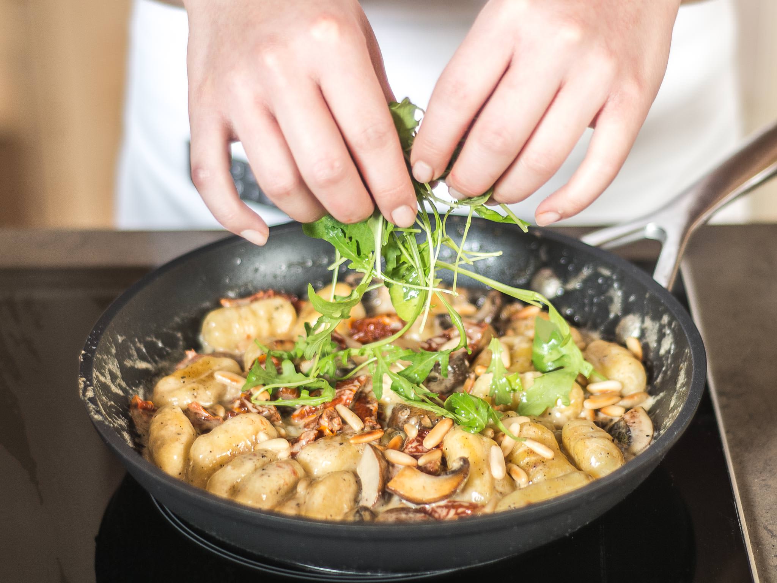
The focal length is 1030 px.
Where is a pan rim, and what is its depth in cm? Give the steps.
Position in the image: (405, 528)
Endpoints: (97, 425), (699, 402)
Span in the image = √((699 - 97)² + (425 - 402)²) = 602 px
Actual span ≈ 24.2 cm
Depth = focal length · actual span / span in the image = 1030 · 24.2 / 602 = 41.4 cm
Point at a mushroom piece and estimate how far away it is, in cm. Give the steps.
Position in the image: (428, 483)
Endpoints: (386, 489), (468, 474)
Span in the image = √((468 - 386)² + (489 - 474)²) = 83 px
Actual span ≈ 3.7 cm
Depth = focal length · actual span / span in the image = 1030 · 3.7 / 83 = 45.9 cm
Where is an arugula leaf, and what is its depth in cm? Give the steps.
Position in the image: (501, 376)
Endpoints: (493, 338), (508, 404)
Span in the image = √((508 - 493)² + (404 - 338)²) = 68 px
Actual span ≈ 3.4 cm
Depth = focal length · actual span / span in the image = 1030 · 3.4 / 68 = 51.5 cm
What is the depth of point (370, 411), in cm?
51.2
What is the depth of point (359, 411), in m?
0.51
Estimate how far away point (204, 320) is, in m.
0.58
